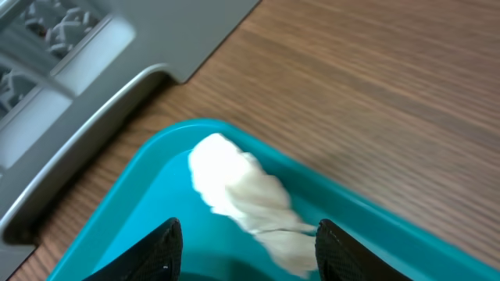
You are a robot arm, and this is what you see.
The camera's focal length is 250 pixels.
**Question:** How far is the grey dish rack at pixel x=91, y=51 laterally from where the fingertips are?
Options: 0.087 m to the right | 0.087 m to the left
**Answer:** 0.087 m to the left

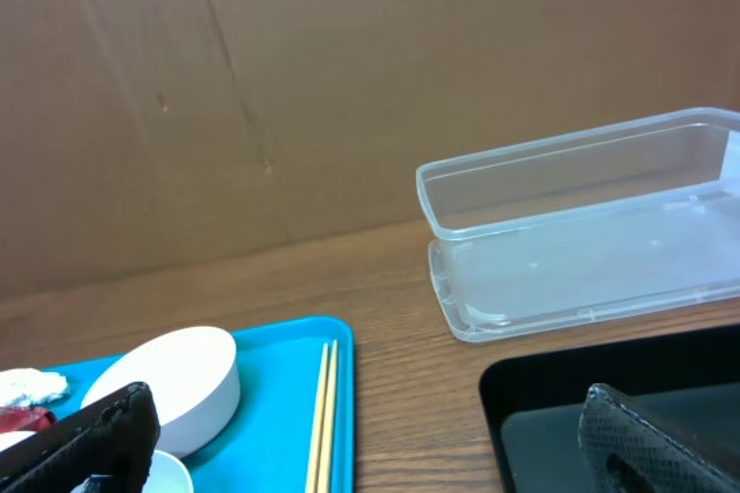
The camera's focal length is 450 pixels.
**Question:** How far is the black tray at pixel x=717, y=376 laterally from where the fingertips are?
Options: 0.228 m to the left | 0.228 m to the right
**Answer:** 0.228 m to the right

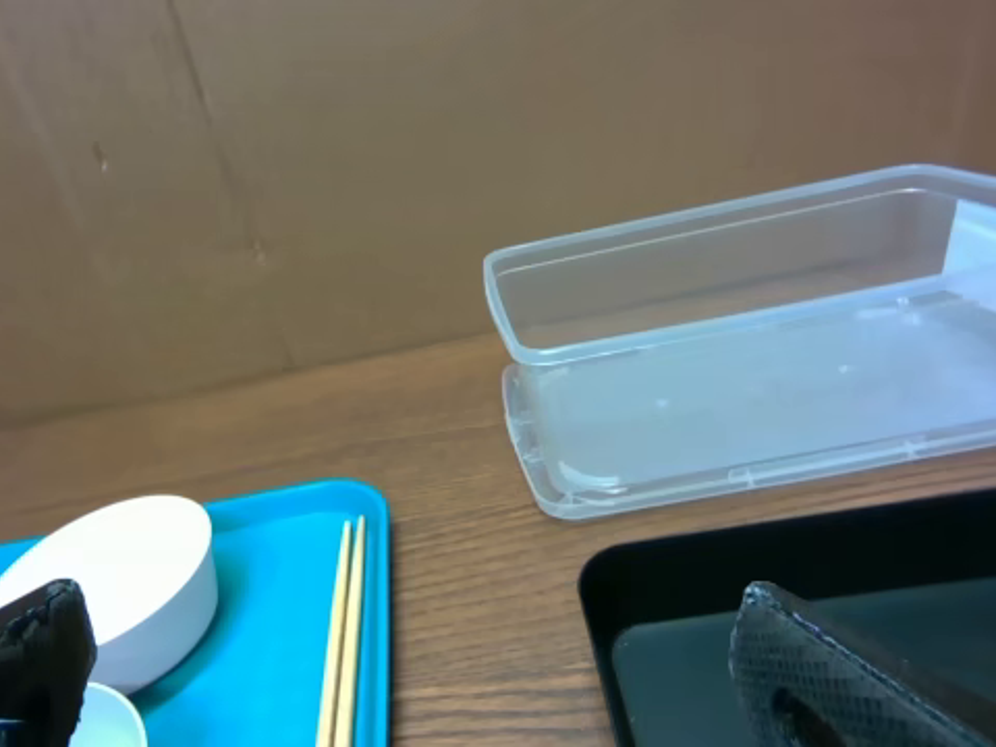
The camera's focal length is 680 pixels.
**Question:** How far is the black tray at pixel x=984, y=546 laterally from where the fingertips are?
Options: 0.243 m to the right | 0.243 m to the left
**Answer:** 0.243 m to the right

